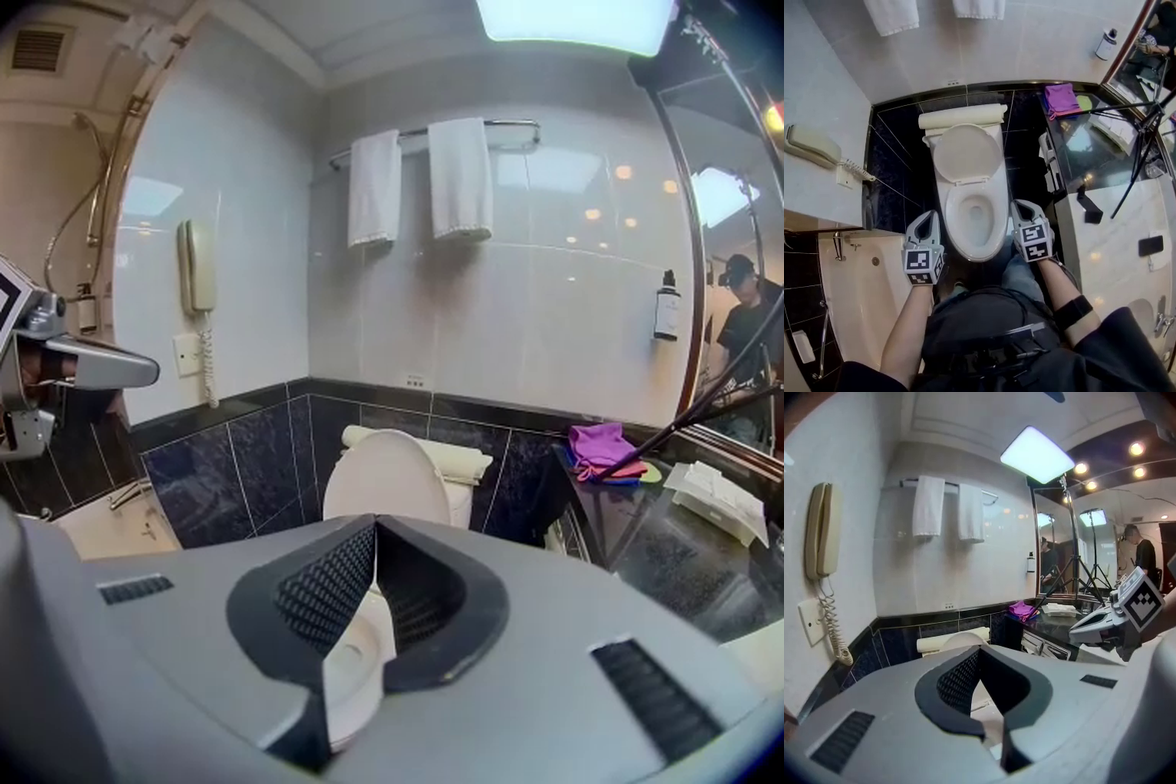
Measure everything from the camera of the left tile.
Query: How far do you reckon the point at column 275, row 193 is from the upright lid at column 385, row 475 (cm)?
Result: 87.5 cm
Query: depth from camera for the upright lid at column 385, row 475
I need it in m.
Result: 0.540 m
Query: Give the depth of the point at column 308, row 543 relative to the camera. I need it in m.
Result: 0.073 m
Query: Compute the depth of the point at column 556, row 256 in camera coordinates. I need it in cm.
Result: 45.7 cm
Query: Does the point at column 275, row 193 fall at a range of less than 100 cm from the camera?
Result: Yes
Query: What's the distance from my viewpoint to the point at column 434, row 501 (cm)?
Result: 48.9 cm
